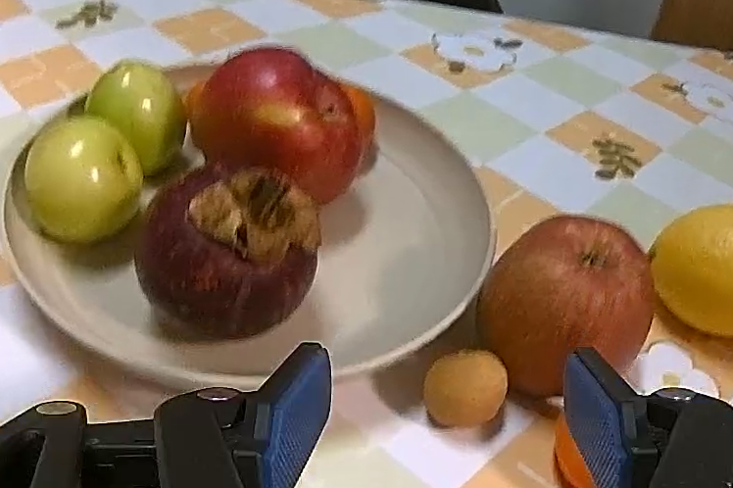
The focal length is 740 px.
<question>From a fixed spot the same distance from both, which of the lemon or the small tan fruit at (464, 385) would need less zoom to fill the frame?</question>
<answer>The lemon.</answer>
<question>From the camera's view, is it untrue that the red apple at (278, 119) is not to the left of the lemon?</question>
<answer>Yes.</answer>
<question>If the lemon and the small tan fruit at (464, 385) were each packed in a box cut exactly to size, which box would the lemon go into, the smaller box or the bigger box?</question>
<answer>The bigger box.</answer>
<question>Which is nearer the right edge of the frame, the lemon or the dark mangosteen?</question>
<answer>The lemon.</answer>
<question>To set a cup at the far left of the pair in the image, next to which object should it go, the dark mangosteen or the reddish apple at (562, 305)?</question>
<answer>The dark mangosteen.</answer>
